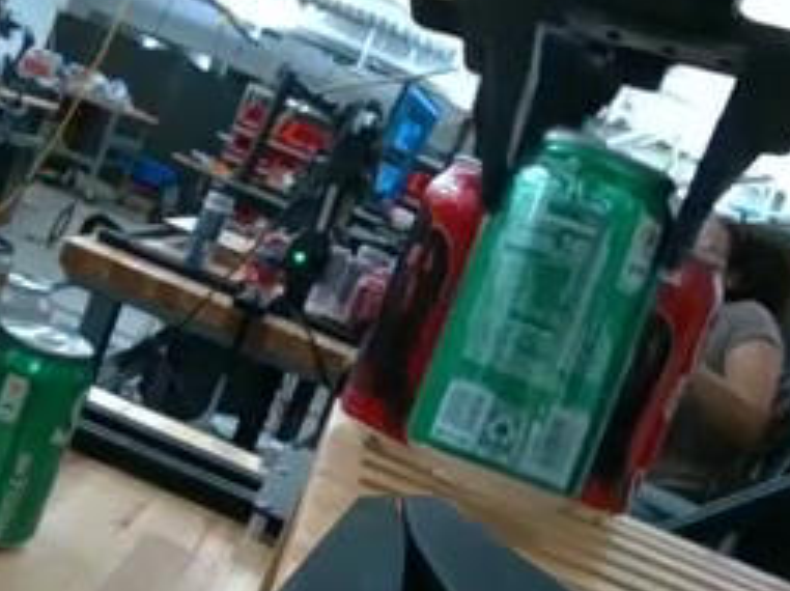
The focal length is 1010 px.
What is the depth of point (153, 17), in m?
5.560
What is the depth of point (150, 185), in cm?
553.9
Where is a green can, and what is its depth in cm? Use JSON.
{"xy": [536, 312], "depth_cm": 35.0}
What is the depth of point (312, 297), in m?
2.136
